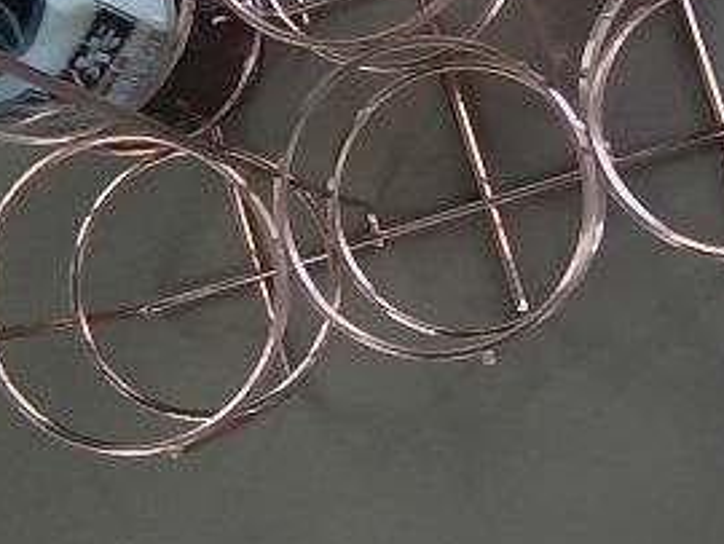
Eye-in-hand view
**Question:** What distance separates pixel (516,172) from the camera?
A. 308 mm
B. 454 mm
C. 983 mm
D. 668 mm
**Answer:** B

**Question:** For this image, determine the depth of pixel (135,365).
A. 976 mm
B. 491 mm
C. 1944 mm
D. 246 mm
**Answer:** B

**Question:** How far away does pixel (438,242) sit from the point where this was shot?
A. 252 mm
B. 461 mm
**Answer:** B

